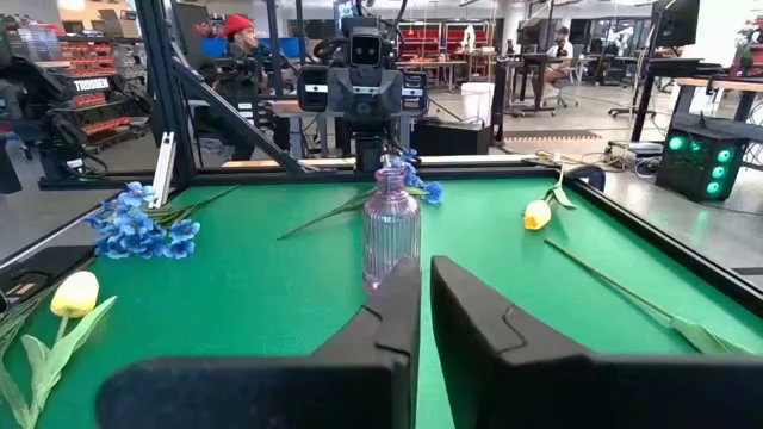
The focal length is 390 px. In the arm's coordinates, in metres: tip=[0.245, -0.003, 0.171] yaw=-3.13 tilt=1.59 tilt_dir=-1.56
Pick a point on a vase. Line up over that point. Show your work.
Vase: at (390, 209)
Going straight down, the gripper lands: below the image
Gap right in the image ≈ -0.004 m
Gap up in the image ≈ 0.258 m
Image right, in the arm's axes = (cos(yaw), sin(yaw)) = (cos(-3.13), sin(-3.13)) = (-1.000, -0.012)
Image up, in the arm's axes = (-sin(yaw), cos(yaw)) = (0.012, -1.000)
Move = gap right × image right + gap up × image up = -0.004 × (-1.000, -0.012) + 0.258 × (0.012, -1.000) = (0.007, -0.258) m
Goal = tip + move = (0.245, -0.003) + (0.007, -0.258) = (0.252, -0.261) m
Distance to move = √(0.007² + (-0.258)²) = 0.258 m
Lined up before moving (within 0.02 m)? 0.258 ≥ 0.02, so no
